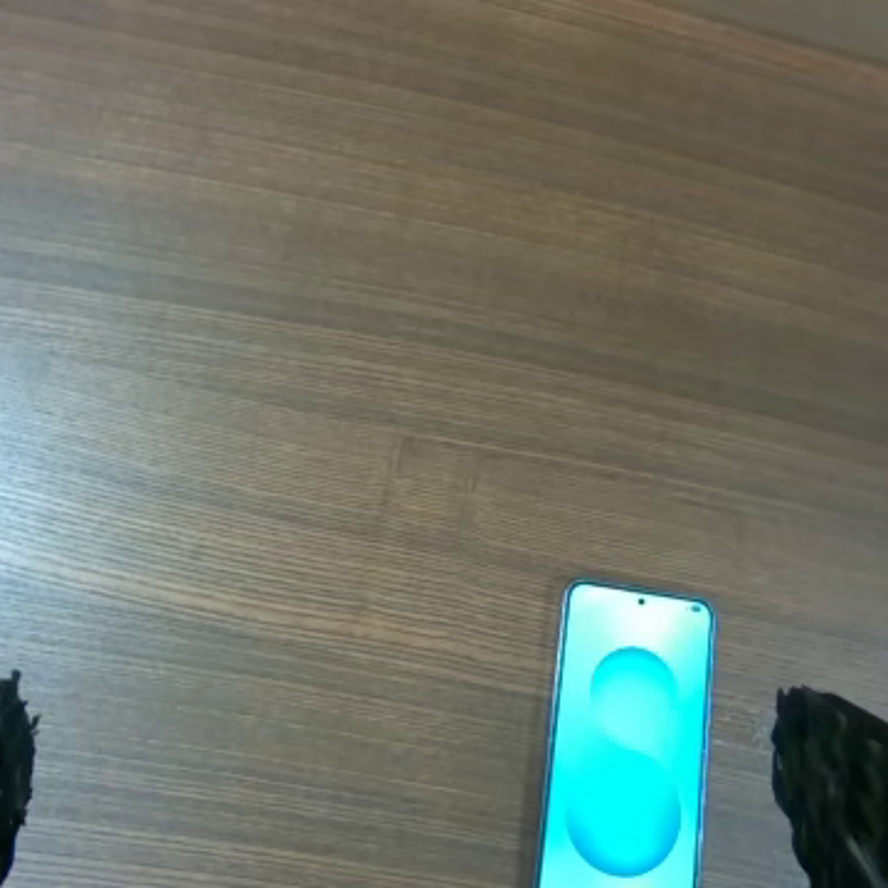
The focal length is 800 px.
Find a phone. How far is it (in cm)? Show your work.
Pixel: (632, 679)
Opposite edges: (550, 732), (705, 742)
Apparent size = sqrt((705 - 550)^2 + (742 - 732)^2) = 155 px
Physical size ≈ 7.0 cm
Depth = focal length * physical size / apparent size = 800 * 7.0 / 155 = 36.1 cm
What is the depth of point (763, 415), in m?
0.403
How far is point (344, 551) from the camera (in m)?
0.361
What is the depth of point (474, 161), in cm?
41.8
